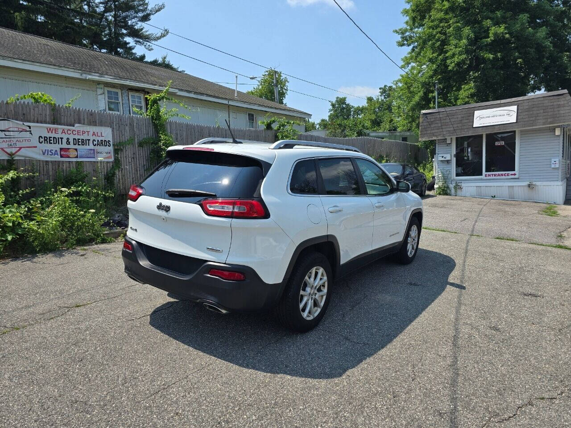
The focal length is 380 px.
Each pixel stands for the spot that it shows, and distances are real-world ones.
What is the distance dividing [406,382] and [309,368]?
29.0 inches

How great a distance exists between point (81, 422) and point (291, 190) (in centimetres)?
229

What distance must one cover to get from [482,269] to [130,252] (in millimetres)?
5052

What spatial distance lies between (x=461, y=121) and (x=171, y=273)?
1666 cm

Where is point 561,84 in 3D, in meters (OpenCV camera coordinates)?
(18.68, -8.80, 25.59)

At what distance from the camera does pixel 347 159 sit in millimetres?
4531

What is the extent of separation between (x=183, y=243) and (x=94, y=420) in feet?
4.56

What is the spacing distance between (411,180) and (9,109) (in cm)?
1325

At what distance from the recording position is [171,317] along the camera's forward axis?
3.86 m

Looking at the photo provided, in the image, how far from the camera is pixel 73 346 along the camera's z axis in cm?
325

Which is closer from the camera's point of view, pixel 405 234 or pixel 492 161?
pixel 405 234

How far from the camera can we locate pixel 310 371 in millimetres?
2967

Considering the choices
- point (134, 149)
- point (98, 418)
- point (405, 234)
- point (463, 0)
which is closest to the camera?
point (98, 418)

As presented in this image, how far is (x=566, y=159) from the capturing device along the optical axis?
17.2 meters

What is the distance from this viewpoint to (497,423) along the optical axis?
95.4 inches

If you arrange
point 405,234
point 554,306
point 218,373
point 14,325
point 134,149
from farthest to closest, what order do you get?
point 134,149 → point 405,234 → point 554,306 → point 14,325 → point 218,373

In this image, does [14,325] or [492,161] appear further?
[492,161]

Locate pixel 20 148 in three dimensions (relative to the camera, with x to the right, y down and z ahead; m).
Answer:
(-5.06, -1.25, 7.23)

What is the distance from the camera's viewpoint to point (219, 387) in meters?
2.73

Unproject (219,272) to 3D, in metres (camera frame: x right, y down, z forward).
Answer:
(-0.53, 0.47, 3.02)

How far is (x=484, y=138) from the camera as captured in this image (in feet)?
53.7

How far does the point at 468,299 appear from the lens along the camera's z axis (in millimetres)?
4559

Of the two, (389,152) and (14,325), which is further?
(389,152)
